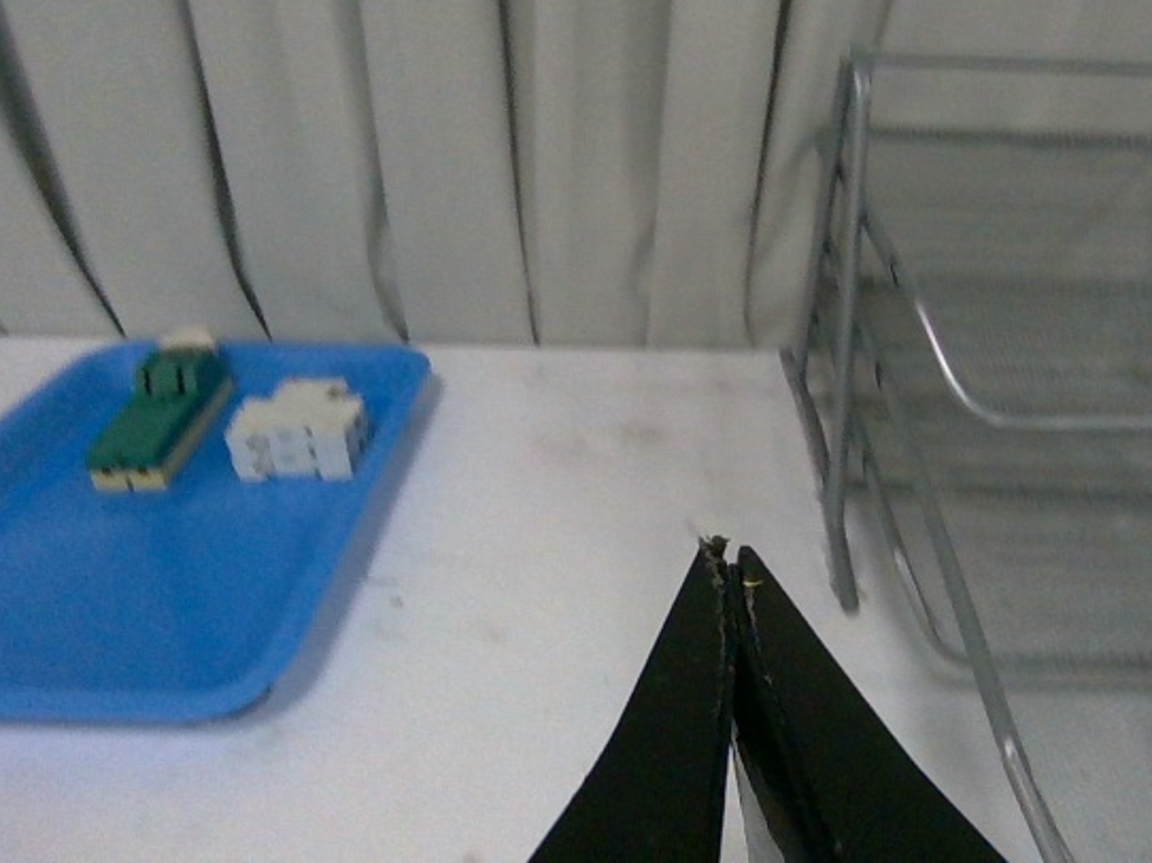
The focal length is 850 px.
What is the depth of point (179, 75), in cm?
56.3
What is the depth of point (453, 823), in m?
0.345
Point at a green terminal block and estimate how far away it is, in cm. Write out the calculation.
Pixel: (181, 385)
Endpoints: (110, 489), (207, 347)
Span in pixels = √((207 − 110)² + (489 − 347)²) = 172 px
Actual span ≈ 11.0 cm
Depth = focal length × actual span / span in pixels = 850 × 11.0 / 172 = 54.4 cm
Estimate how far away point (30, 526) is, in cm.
49.5
